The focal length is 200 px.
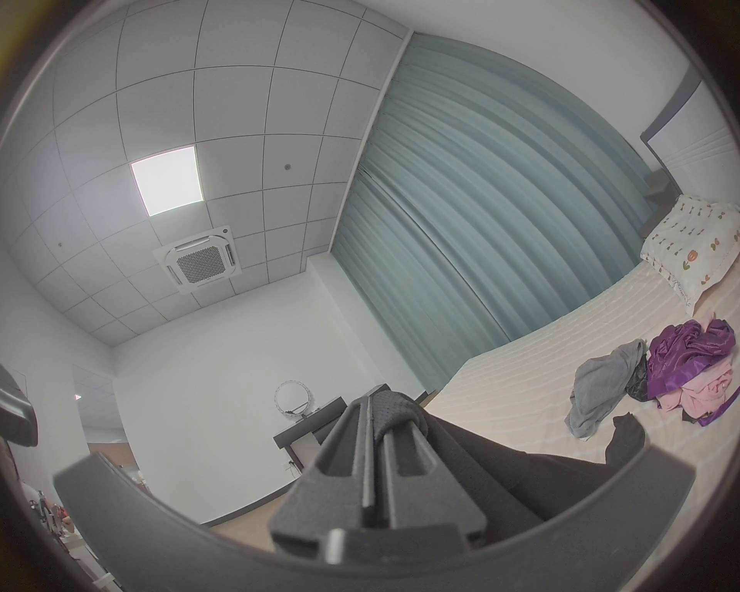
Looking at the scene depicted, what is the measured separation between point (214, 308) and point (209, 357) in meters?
0.789

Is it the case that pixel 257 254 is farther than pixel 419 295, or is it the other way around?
pixel 257 254

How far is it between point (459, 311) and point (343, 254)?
2053mm

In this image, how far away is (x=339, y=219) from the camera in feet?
9.611

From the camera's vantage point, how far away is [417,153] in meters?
1.613

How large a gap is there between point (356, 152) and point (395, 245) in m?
1.242

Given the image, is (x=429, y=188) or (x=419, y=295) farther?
(x=419, y=295)

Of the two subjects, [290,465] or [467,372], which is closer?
[467,372]

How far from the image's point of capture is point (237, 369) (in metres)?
2.402

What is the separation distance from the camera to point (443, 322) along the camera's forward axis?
2.128 meters

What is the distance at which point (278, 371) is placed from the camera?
2.592 meters

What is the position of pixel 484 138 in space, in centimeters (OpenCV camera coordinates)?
(87.5, -119.8, 113.8)

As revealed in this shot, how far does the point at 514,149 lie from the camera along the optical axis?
1.015 metres

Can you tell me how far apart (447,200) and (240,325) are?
124.66 inches

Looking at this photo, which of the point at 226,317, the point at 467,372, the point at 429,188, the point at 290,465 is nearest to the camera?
the point at 467,372

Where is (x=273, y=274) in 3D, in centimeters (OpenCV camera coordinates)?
(-159.8, -35.9, 309.7)

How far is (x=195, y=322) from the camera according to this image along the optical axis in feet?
8.061

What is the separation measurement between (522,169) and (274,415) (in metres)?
3.647

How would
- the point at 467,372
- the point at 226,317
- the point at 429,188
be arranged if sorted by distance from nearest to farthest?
the point at 467,372 < the point at 429,188 < the point at 226,317

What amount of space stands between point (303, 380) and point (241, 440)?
1.203 metres

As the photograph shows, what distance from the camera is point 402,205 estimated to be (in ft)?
6.565

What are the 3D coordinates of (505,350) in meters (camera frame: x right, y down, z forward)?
(0.971, 0.387, 1.230)

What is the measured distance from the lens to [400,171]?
1.841 m
